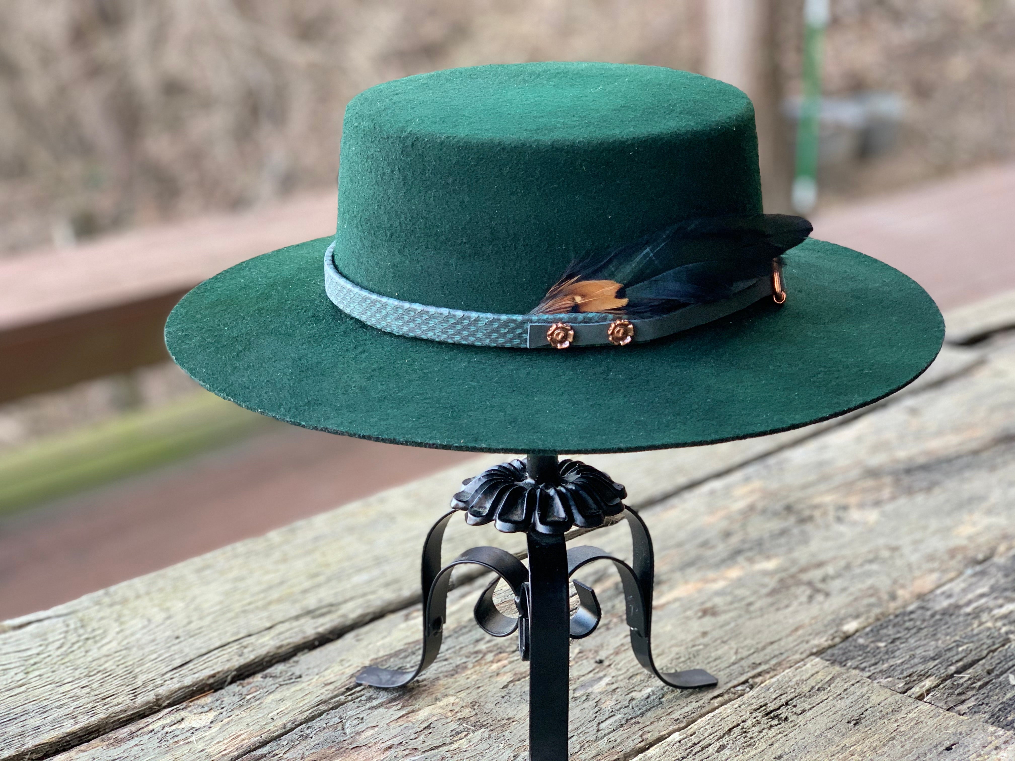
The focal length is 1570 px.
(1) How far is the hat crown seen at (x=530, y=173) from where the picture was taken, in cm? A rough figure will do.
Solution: 65
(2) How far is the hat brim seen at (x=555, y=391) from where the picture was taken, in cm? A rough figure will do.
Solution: 65
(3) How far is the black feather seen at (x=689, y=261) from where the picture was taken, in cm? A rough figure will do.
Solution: 67
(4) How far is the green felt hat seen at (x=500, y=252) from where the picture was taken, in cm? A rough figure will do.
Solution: 67
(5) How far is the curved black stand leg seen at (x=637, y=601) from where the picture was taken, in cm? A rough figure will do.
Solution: 80
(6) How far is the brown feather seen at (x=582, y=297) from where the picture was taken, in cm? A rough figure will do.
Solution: 67
